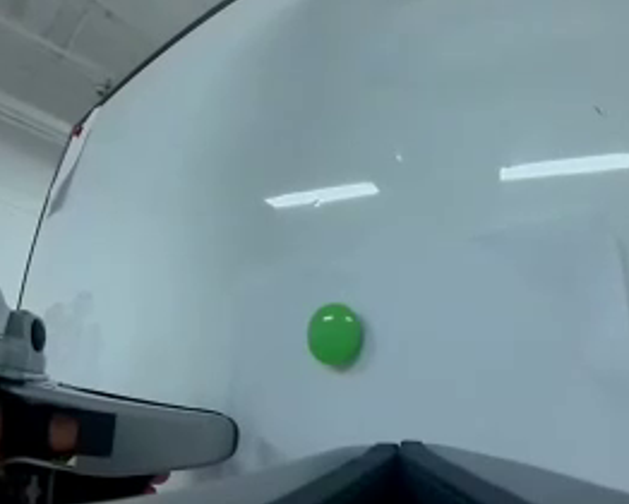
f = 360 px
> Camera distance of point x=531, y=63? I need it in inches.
6.0 inches
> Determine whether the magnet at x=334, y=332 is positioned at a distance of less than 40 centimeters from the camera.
yes
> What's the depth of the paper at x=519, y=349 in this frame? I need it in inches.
4.9 inches
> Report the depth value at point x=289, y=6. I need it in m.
0.318 meters
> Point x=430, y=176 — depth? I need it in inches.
6.7 inches
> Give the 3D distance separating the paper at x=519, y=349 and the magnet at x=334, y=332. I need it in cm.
8.4 centimeters
